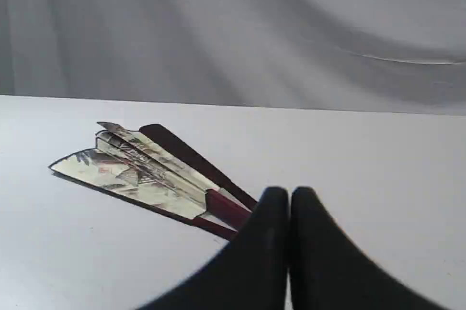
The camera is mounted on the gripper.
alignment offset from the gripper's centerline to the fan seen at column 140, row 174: left by 166 mm and down by 164 mm
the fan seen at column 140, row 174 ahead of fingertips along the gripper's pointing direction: 342 mm
